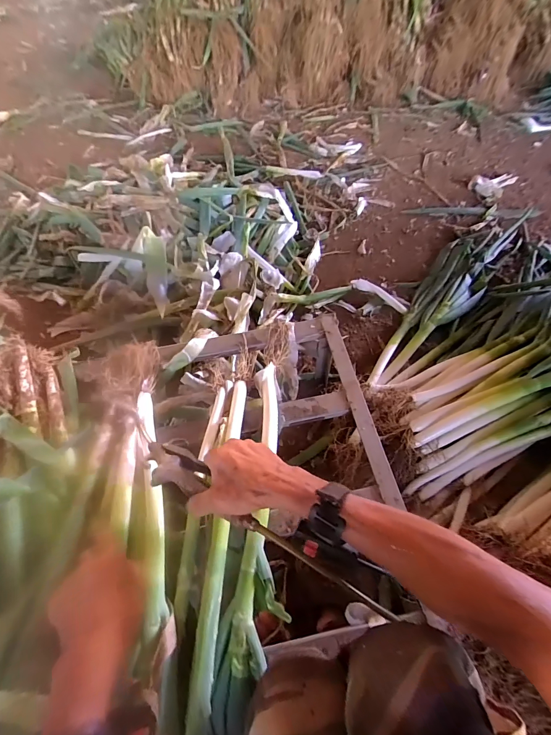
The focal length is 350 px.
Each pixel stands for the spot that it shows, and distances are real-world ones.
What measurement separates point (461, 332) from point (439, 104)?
1.248 m

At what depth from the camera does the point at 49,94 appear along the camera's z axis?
1721mm

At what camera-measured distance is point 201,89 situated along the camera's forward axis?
62.97 inches

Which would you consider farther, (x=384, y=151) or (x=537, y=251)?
(x=384, y=151)

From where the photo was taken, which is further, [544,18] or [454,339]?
[544,18]

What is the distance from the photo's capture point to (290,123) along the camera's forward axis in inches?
59.78

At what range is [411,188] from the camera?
131.0 centimetres

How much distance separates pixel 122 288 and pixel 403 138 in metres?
1.325

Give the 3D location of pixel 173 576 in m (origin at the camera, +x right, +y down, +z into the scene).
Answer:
(-0.133, 0.272, 0.448)

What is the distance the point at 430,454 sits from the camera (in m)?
0.767

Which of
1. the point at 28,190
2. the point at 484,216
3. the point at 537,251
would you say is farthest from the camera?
the point at 28,190

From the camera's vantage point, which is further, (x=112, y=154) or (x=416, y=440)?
(x=112, y=154)

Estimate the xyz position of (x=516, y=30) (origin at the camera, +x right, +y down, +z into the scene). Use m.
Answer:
(1.001, -1.401, 1.436)

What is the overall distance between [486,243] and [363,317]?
0.482 m

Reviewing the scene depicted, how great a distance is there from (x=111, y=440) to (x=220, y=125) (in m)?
1.521

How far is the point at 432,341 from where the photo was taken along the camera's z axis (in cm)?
98.4

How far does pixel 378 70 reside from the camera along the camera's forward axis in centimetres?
152.4

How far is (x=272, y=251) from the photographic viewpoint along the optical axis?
1.095 meters

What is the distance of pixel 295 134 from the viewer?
147.6 cm

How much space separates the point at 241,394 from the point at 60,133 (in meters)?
1.656

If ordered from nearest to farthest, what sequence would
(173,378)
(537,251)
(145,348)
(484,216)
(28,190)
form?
(145,348), (173,378), (537,251), (484,216), (28,190)

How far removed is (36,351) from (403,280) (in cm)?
100.8

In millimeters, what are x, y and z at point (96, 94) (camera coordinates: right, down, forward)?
(-874, -1332, 1686)
